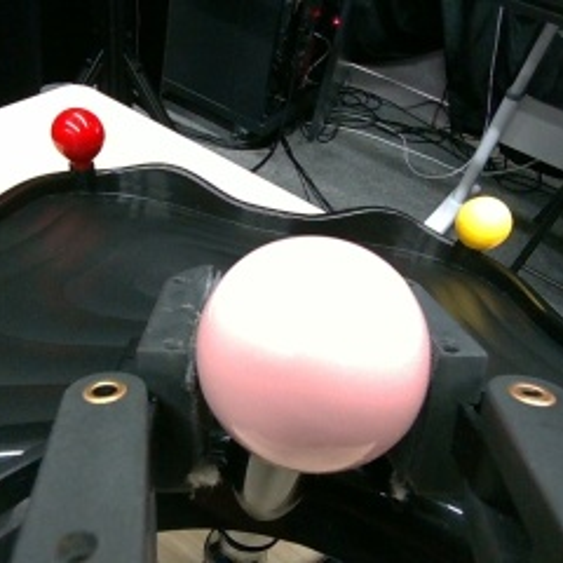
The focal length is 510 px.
how wide would u say the red ball @ (76, 134) is
-> 30mm.
I'd like to know the width of the yellow ball @ (484, 221).
Options: 32mm | 18mm
-> 32mm
camera to the red ball @ (76, 134) distance pls
Options: 605mm | 1258mm | 291mm
-> 291mm
What's the actual width across the pink ball @ (313, 353)?
Options: 64mm | 34mm | 120mm
-> 34mm
Can you measure the pink ball @ (313, 353) to the yellow ball @ (484, 221)?
Options: 266mm | 548mm
-> 266mm
